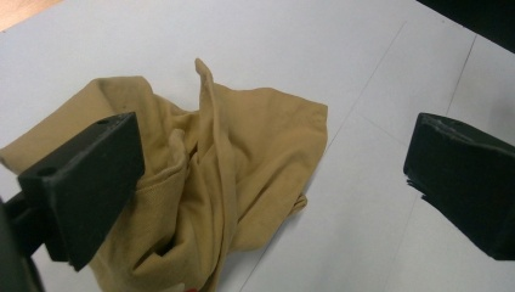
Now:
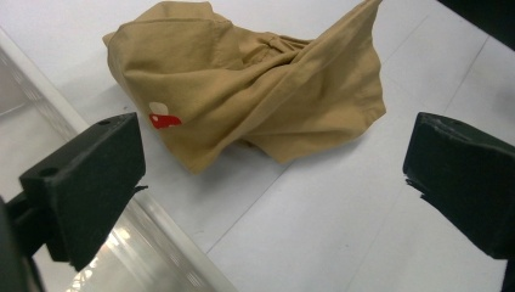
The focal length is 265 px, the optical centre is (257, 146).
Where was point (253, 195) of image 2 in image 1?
out of view
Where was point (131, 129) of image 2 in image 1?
on the gripper
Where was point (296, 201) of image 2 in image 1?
out of view
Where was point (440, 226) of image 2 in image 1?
out of view
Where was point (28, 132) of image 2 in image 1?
out of view
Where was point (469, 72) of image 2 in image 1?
[458, 88]
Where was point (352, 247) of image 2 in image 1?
out of view
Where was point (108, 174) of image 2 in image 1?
on the gripper
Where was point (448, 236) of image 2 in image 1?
out of view
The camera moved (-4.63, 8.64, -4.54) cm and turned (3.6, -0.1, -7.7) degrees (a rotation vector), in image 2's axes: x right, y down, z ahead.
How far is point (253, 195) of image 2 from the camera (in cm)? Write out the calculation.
Same point in image 1: out of view, so can't triangulate
Depth by eye ≈ 20.8 cm
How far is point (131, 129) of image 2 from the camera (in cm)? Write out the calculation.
Same point in image 1: it moves with the camera, so can't triangulate
Depth by eye ≈ 8.1 cm
